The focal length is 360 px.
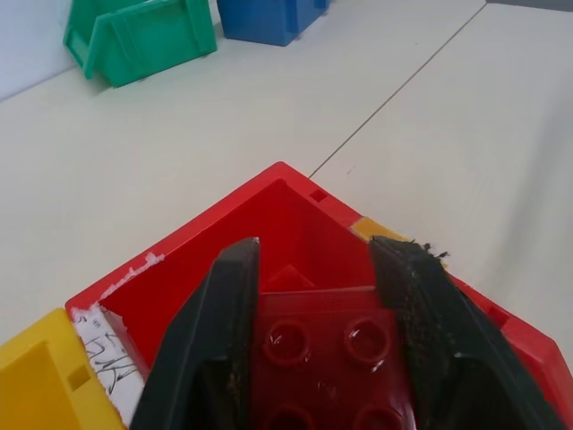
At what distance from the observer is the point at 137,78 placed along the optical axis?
0.453 m

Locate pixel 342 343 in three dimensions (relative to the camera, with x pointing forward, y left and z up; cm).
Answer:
(7.3, -1.2, -2.6)

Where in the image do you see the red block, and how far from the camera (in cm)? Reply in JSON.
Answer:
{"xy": [333, 358], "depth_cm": 7.1}

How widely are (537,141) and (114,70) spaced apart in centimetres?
46.0

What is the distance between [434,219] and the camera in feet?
0.809

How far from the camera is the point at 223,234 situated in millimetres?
168

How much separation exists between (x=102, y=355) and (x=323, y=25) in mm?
508

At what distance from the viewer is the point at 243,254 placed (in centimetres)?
8.2

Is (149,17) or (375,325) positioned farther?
(149,17)

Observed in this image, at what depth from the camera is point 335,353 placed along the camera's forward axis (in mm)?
72

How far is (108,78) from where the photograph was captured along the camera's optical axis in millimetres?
437

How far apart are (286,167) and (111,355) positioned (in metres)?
0.111

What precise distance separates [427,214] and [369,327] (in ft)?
0.642

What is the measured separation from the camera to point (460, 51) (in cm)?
41.0

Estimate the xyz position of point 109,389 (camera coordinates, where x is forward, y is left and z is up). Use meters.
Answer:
(0.112, 0.057, -0.056)

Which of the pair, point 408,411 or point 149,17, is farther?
point 149,17

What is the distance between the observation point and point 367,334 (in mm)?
74

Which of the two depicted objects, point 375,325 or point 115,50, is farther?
point 115,50
